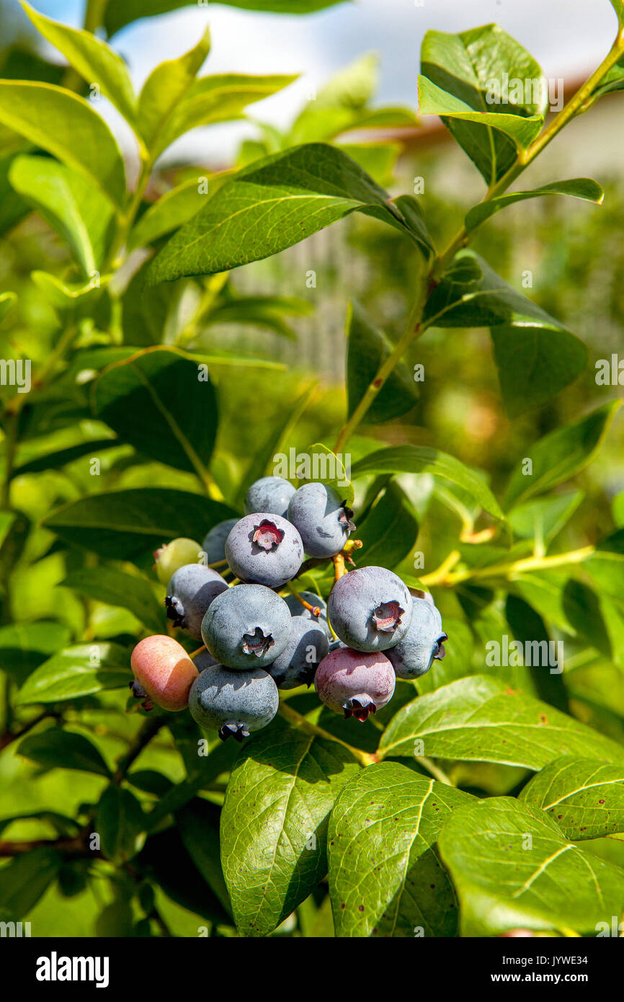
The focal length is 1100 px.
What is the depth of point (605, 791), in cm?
18.2
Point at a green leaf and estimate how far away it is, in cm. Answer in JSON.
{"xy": [274, 211], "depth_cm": 19.5}
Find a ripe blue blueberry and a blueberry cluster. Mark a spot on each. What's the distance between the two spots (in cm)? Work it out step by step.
Ripe blue blueberry: at (233, 701), depth ≈ 17.9 cm
Blueberry cluster: at (279, 621), depth ≈ 17.7 cm
Gap in the image plane ≈ 1.5 cm
Depth gap = 17.9 - 17.7 = 0.2 cm
Distance = √(gap in the image plane² + depth gap²) = √(1.5² + 0.2²) = 1.5 cm
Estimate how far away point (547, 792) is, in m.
0.188
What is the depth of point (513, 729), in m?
0.205
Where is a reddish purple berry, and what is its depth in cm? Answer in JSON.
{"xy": [354, 681], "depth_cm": 17.9}
